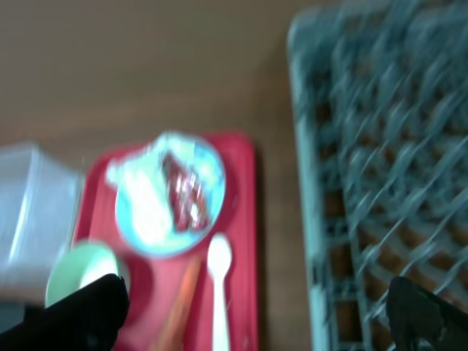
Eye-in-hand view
> If the camera wanted to lean toward the red tray at x=156, y=274, which way would it lean, left or right?
left
> Suppose a robot drags the red tray at x=156, y=274 a little to the left. Relative to the image, is that away from the centre or toward the centre?
away from the centre
